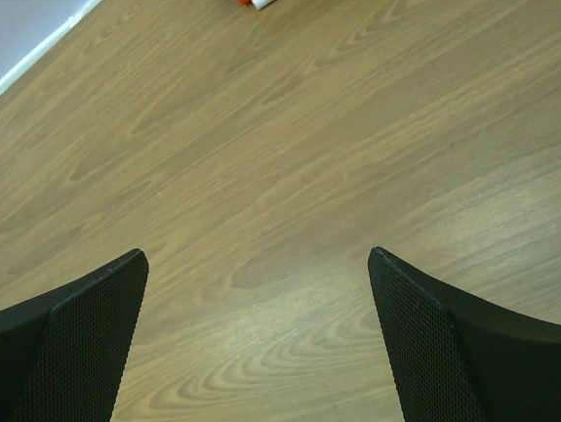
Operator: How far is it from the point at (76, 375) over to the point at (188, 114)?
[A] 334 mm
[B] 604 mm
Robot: [A] 334 mm
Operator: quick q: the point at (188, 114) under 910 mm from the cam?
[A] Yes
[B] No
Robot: [A] Yes
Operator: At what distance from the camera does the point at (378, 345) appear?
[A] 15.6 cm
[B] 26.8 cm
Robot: [B] 26.8 cm
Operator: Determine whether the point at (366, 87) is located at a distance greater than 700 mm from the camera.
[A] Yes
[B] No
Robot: [B] No
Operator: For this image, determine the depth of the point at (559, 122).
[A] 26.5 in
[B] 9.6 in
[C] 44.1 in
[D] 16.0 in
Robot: [B] 9.6 in
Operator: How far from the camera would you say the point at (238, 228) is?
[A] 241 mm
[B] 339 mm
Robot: [B] 339 mm
